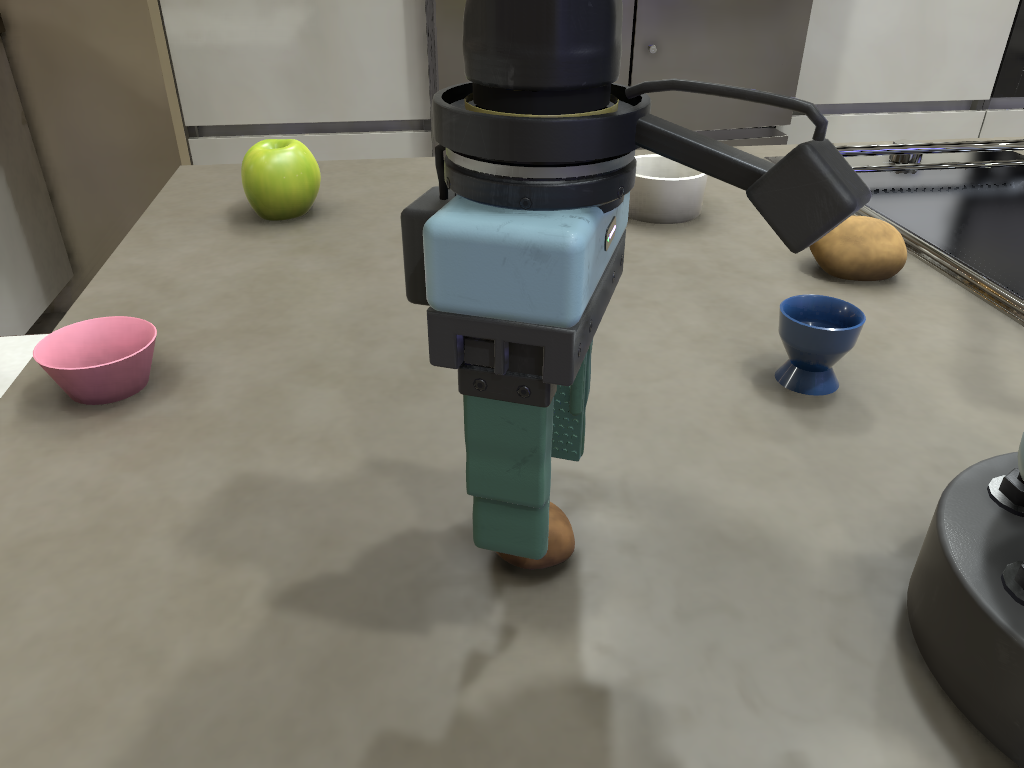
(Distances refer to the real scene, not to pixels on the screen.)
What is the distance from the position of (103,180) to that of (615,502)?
8.546ft

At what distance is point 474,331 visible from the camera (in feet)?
0.81

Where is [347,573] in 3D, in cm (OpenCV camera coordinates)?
(-7.1, 8.2, 34.0)

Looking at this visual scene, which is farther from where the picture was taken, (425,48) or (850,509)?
(425,48)

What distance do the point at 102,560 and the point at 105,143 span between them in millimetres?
2498

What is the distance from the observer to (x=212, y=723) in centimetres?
27.7

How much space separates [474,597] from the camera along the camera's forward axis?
32.8 cm

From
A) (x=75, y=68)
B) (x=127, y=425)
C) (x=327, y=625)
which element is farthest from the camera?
(x=75, y=68)

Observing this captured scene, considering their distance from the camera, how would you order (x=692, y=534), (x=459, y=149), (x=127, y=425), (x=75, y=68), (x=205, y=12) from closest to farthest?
(x=459, y=149) → (x=692, y=534) → (x=127, y=425) → (x=205, y=12) → (x=75, y=68)

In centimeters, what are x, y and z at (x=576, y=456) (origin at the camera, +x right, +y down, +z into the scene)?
(2.9, 3.3, 35.3)

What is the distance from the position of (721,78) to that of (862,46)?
0.46 meters

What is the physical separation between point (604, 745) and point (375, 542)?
138 millimetres

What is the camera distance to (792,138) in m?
2.13

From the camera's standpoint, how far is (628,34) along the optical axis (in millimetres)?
1788

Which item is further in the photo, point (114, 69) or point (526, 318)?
point (114, 69)

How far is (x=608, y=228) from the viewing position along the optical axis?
26.0 centimetres

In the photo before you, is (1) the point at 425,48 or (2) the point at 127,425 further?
(1) the point at 425,48

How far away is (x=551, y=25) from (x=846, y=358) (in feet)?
1.19

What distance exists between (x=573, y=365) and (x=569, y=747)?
0.438 ft

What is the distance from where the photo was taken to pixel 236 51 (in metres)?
1.82

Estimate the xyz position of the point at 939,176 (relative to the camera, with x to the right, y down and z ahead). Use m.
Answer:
(0.456, -0.221, 0.835)

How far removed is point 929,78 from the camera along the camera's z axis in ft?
6.89

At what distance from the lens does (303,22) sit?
181.4 cm
